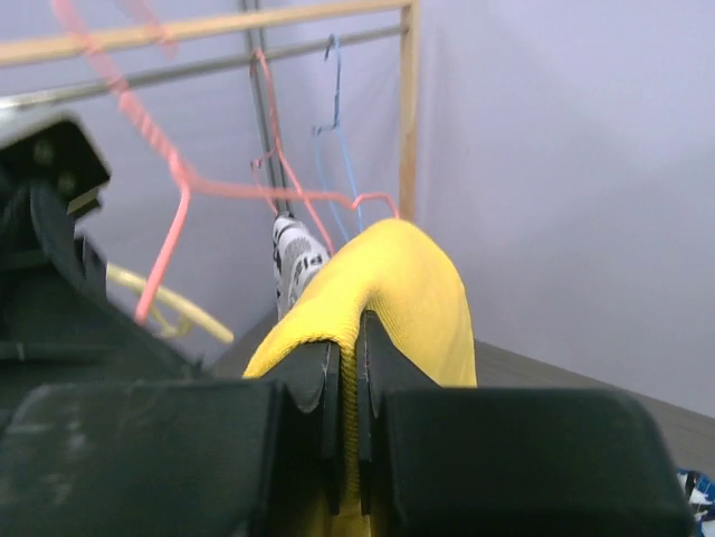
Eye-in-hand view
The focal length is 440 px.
camera to the wooden rack at (222, 28) distance pls
I need it in centimetres.

41.6 centimeters

camera to the surface at (695, 50) distance pls
I need it in centimetres.

49.2 centimeters

camera to the surface at (22, 129) distance pls
I need it in centimetres.

19.6 centimeters

camera to the surface at (287, 351) distance pls
I need it in centimetres.

10.3 centimeters

